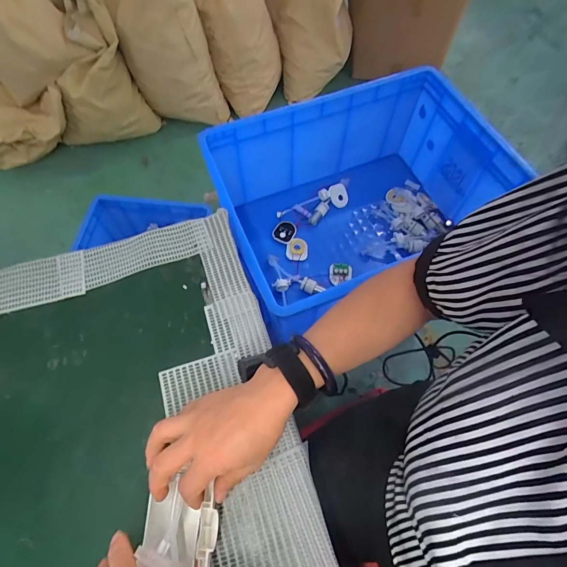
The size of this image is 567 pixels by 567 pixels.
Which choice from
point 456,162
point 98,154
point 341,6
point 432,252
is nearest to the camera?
point 432,252

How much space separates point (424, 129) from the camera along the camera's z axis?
79.4 centimetres

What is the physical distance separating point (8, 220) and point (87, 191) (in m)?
0.352

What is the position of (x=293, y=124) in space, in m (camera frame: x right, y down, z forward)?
(0.021, -0.324, 0.705)

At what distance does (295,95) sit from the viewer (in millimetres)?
1632

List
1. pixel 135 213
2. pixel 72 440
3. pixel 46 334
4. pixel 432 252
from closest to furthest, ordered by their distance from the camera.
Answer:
pixel 432 252
pixel 72 440
pixel 46 334
pixel 135 213

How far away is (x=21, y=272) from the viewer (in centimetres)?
47.2

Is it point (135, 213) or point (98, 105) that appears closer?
point (135, 213)

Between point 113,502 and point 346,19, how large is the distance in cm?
176.5

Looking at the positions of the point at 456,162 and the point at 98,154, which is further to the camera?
the point at 98,154

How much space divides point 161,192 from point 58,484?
4.634 ft

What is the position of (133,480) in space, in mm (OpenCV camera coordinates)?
(-159, 208, 367)

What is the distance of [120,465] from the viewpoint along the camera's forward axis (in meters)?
0.372

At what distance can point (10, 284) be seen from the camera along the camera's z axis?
46.3 cm

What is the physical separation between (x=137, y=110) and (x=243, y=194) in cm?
102.7

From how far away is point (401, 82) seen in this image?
703 millimetres

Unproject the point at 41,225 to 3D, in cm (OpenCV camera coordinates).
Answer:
(-107.9, -25.9, 154.4)

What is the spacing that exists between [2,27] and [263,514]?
1.617m

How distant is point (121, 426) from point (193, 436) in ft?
0.421

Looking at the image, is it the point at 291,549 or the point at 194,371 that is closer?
the point at 291,549

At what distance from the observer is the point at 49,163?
5.159ft

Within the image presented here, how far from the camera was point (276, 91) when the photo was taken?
5.428 ft

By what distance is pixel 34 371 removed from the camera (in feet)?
1.353
